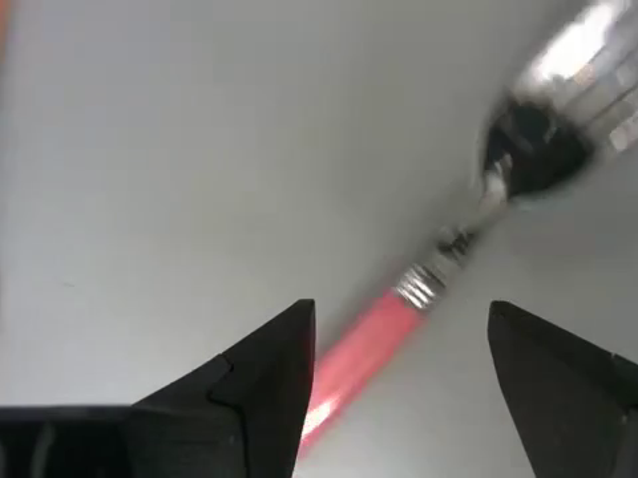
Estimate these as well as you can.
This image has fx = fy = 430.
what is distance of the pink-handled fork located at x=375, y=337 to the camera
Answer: Somewhere near 12.2 centimeters.
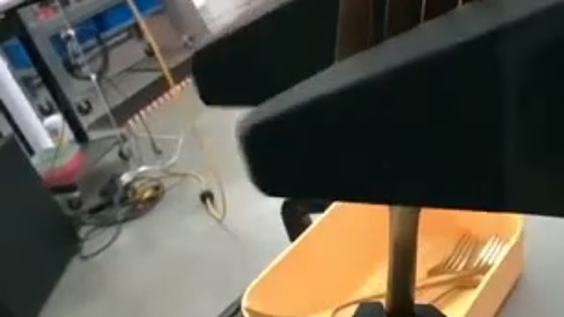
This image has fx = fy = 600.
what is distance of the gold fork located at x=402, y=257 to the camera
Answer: Somewhere near 9.6 centimeters.
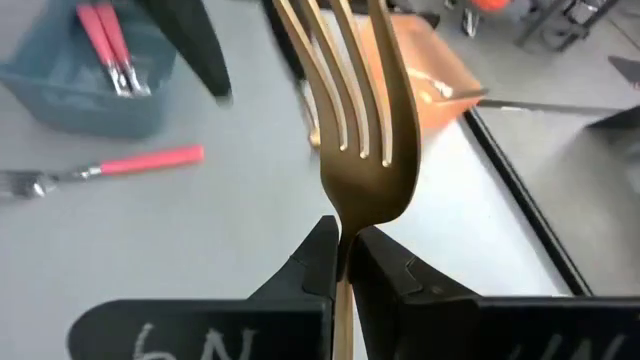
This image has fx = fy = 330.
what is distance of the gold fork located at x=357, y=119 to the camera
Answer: Somewhere near 9.1 centimeters.
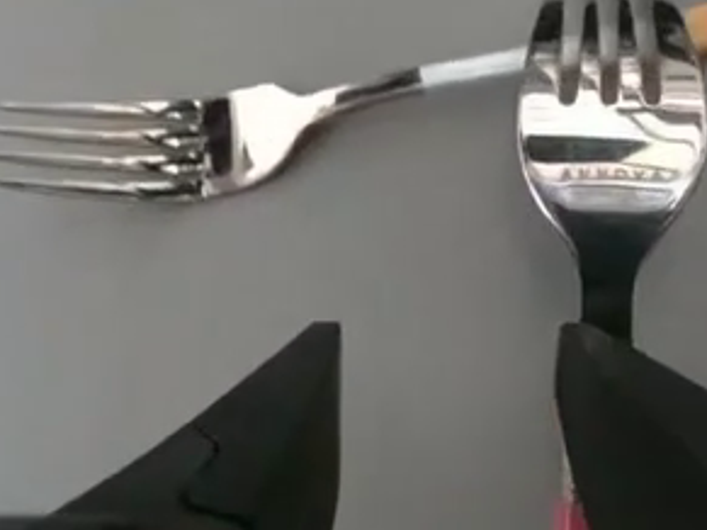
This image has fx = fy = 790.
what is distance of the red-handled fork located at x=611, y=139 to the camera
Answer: Somewhere near 11.3 centimeters.
